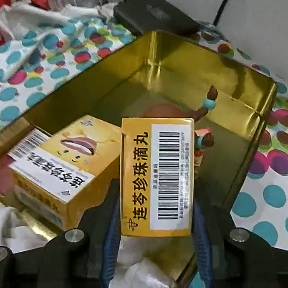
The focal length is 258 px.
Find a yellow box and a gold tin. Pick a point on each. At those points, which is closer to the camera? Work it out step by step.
Yellow box: at (157, 176), depth ~ 10.5 cm
Gold tin: at (245, 105), depth ~ 27.7 cm
Comparison: 10.5 < 27.7
Answer: yellow box
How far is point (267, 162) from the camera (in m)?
0.236
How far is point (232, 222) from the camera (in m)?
0.091
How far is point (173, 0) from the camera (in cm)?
42.3
